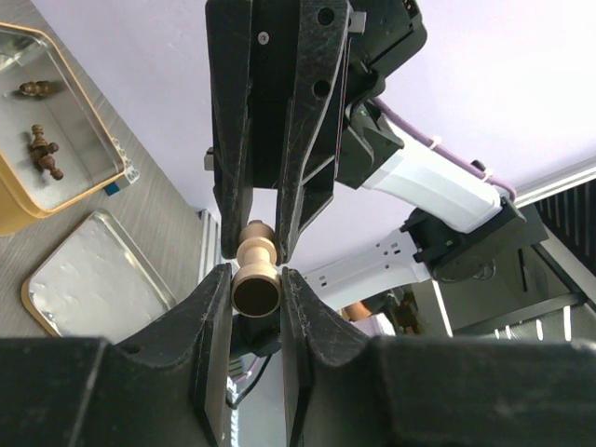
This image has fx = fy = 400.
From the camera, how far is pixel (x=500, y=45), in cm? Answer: About 71 cm
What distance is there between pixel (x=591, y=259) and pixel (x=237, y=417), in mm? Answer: About 4382 mm
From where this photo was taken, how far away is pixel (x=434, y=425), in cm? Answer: About 4 cm
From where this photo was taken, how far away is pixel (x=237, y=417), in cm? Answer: About 60 cm
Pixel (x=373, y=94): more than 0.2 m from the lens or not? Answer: Yes
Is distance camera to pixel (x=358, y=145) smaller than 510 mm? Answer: Yes
